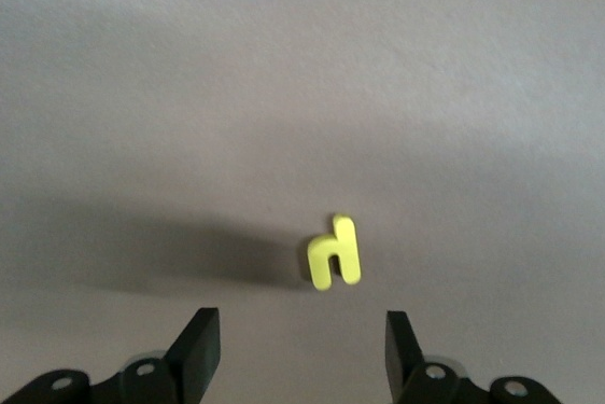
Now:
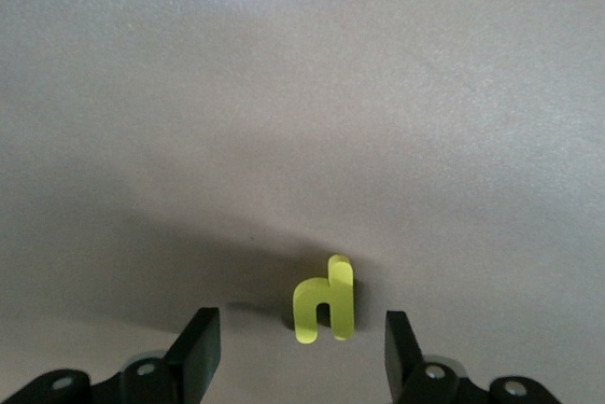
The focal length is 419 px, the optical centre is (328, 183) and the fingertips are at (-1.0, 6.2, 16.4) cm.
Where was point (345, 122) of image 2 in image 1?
[334, 105]
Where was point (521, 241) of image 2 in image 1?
[488, 187]
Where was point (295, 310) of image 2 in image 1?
[310, 262]
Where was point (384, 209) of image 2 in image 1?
[374, 172]
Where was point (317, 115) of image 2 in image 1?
[310, 102]
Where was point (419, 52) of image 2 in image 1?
[387, 41]
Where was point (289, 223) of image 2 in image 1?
[297, 192]
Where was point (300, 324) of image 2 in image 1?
[316, 273]
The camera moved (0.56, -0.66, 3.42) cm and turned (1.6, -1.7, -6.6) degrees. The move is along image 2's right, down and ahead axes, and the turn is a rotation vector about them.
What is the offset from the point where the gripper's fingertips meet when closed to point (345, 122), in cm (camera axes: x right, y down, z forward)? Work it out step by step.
In image 1: (334, 105)
Lens distortion: small
Corrected for the turn = (334, 105) rotated by (-1.6, 1.7, 6.6) degrees = (355, 119)
Shift in x = 355 - 345 = 10 px
Pixels from centre = 355 - 328 = 27 px
Depth = (focal length * move right - pixels from centre * move ahead) / shift = (419 * 0.56 - 27 * 3.42) / 10 = (234.64 - 92.34) / 10 = 142.3 / 10 = 14.2 cm
Right of the camera = (x - centre x) * depth / focal length = (345 - 328) * 14.2 / 419 = 0.6 cm
Down from the camera = (y - centre y) * depth / focal length = (122 - 183) * 14.2 / 419 = -2.1 cm
From the fingertips = (right, down, depth) - fingertips = (0.6, -2.1, 14.2) - (-1.0, 6.2, 16.4) = (1.6, -8.3, -2.2) cm
Would closing now pinch that exact spot? no
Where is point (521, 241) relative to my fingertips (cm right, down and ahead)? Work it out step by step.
In image 1: (488, 187)
Lens distortion: small
Corrected for the turn = (488, 187) rotated by (-1.6, 1.7, 6.6) degrees = (500, 218)
Shift in y = 218 - 241 = -23 px
Pixels from centre = 218 - 183 = 35 px
Depth = (focal length * move down - pixels from centre * move ahead) / shift = (419 * (-0.66) - 35 * 3.42) / (-23) = (-276.54 - 119.7) / (-23) = -396.24 / (-23) = 17.2 cm
Right of the camera = (x - centre x) * depth / focal length = (521 - 328) * 17.2 / 419 = 7.9 cm
Down from the camera = (y - centre y) * depth / focal length = (241 - 183) * 17.2 / 419 = 2.4 cm
From the fingertips = (right, down, depth) - fingertips = (7.9, 2.4, 17.2) - (-1.0, 6.2, 16.4) = (8.9, -3.8, 0.8) cm
Would closing now pinch that exact spot? no
